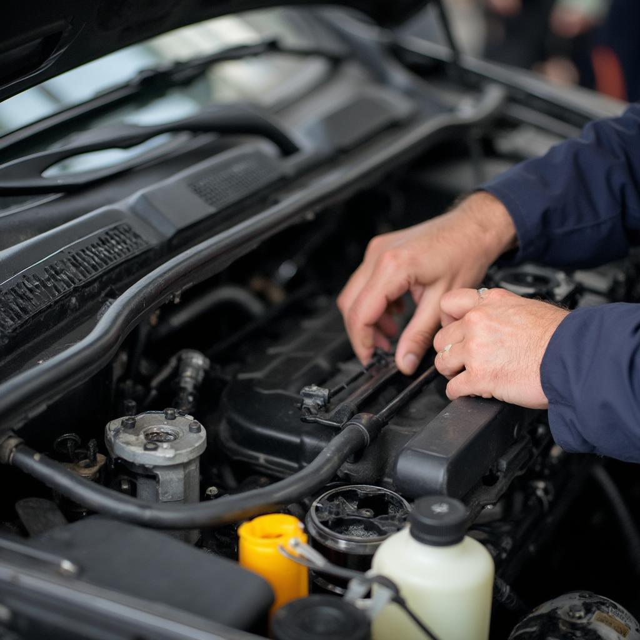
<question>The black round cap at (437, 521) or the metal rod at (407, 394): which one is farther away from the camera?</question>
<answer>It would be the metal rod.</answer>
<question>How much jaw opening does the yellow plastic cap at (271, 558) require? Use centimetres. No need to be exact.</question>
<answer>Best guess: 5 cm.</answer>
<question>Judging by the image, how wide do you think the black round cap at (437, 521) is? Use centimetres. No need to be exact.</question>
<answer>roughly 4 cm</answer>
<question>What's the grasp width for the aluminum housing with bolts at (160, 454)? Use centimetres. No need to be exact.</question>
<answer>9 cm</answer>
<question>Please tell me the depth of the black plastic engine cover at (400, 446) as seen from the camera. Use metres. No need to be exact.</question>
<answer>1.22 m or so.</answer>
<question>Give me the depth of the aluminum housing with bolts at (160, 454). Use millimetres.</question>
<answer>About 1121 mm from the camera.</answer>
